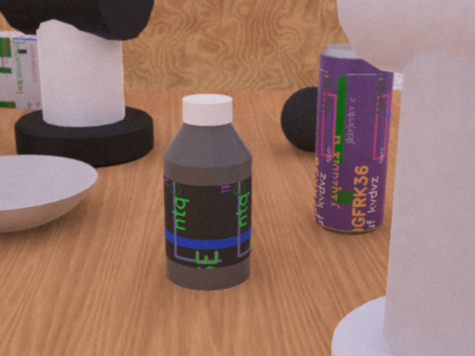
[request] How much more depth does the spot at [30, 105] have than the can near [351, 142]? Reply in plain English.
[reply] Roughly 42.0 centimetres.
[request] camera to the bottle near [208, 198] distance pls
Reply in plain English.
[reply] Somewhere near 42.4 centimetres.
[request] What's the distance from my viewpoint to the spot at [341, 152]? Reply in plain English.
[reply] About 50.9 centimetres from the camera.
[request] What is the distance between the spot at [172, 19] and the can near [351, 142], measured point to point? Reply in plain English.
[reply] About 67.7 centimetres, straight-line.
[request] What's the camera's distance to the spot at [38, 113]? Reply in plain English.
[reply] Roughly 74.8 centimetres.
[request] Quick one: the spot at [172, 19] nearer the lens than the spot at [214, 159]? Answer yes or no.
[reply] no
